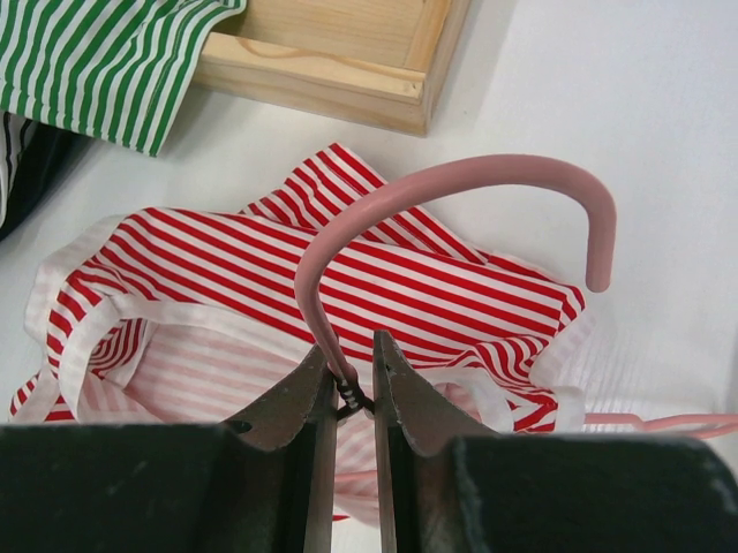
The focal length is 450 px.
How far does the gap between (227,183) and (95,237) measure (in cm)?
12.5

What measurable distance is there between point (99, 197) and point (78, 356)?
200 millimetres

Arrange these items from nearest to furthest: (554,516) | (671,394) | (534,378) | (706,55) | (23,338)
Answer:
1. (554,516)
2. (534,378)
3. (671,394)
4. (706,55)
5. (23,338)

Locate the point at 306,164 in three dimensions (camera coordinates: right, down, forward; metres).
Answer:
(-0.041, -0.075, 0.293)

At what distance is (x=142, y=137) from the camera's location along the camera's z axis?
1.036 ft

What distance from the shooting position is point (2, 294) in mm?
360

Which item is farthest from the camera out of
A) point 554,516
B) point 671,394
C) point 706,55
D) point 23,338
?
point 23,338

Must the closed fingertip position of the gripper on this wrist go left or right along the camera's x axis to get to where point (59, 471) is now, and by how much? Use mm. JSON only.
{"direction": "left", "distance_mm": 19}

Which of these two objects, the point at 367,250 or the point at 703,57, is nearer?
the point at 367,250

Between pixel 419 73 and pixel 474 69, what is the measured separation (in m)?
0.070

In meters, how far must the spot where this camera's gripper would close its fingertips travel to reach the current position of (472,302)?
0.097

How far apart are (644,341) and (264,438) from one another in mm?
262

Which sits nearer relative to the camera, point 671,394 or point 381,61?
point 671,394

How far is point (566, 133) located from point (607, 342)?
13.5 cm

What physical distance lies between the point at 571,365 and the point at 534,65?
198 millimetres

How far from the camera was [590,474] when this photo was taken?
0.107 ft

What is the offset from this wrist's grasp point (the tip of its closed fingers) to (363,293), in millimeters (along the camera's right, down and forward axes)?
(1, -13, 87)

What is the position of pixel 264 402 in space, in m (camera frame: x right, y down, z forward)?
(-0.021, 0.024, 0.089)

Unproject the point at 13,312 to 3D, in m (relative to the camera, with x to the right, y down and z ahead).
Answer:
(-0.283, 0.026, 0.355)

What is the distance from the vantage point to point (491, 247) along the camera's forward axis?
28.8 cm

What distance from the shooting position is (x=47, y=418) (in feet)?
0.774

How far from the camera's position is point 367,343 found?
23.6cm

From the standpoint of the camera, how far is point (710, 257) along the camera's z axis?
0.859 feet

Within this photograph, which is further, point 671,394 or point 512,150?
point 512,150

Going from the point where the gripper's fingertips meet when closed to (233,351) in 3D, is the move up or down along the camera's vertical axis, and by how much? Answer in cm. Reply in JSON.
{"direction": "down", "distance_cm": 2.0}

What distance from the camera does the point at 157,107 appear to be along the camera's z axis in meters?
0.301

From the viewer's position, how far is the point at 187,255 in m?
0.250
